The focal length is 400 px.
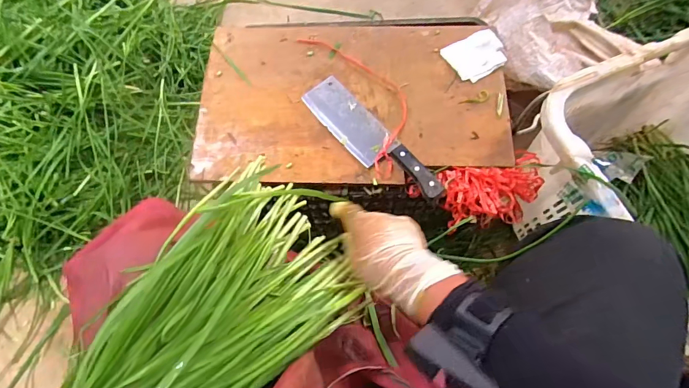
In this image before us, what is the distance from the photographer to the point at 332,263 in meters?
0.437

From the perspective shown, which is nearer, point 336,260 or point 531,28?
point 336,260

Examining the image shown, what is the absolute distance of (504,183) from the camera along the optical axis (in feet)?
1.877

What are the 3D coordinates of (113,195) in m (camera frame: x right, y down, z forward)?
(-0.500, 0.003, 0.858)

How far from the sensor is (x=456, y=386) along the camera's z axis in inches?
11.72

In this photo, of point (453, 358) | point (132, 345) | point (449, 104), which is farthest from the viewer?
point (449, 104)

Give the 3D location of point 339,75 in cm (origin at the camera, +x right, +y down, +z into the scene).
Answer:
(-0.9, -20.1, 67.2)

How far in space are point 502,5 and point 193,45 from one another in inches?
28.91

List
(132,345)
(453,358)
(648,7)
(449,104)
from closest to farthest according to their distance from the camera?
(453,358) → (132,345) → (449,104) → (648,7)

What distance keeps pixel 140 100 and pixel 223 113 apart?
0.410 meters

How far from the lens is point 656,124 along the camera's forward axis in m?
0.885

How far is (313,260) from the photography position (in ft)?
1.462

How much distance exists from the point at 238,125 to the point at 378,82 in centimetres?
24.5

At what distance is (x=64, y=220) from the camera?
0.829 metres

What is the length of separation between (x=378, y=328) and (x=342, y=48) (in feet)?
1.534

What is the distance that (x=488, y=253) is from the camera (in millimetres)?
849

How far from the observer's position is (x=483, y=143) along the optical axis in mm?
628

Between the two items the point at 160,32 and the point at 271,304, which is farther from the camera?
the point at 160,32

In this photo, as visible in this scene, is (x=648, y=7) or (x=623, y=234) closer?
(x=623, y=234)

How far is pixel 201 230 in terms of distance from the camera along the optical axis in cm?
38.8

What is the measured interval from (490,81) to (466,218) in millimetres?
247

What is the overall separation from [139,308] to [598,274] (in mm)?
469

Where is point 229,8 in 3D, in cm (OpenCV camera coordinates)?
(-31.8, -51.4, 109.7)
